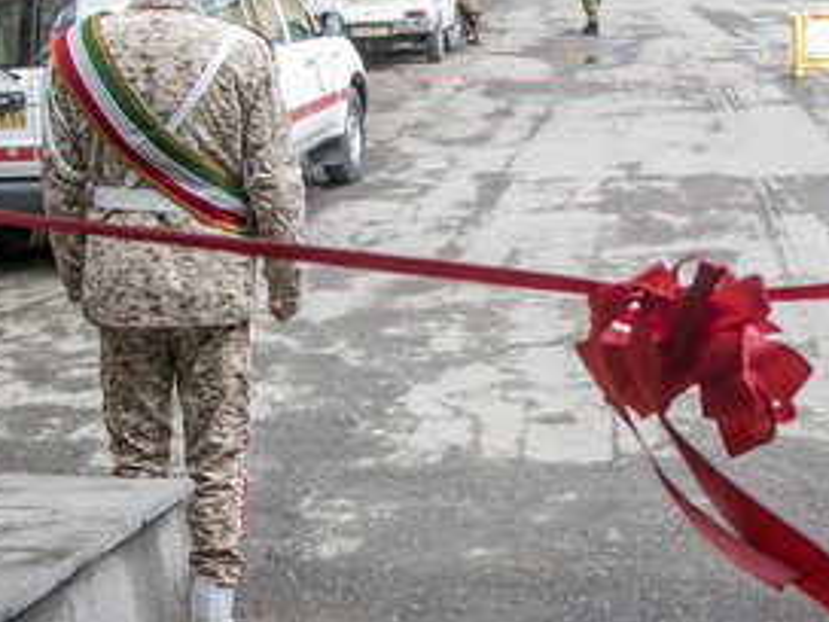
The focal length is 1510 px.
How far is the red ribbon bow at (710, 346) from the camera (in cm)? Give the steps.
Endpoints: (589, 300), (803, 389)
True span ~ 33.3 cm
Span in the image = sqrt((803 - 589)**2 + (389 - 300)**2) = 232 px
Depth = focal length * true span / span in the image = 1510 * 33.3 / 232 = 216.7 cm
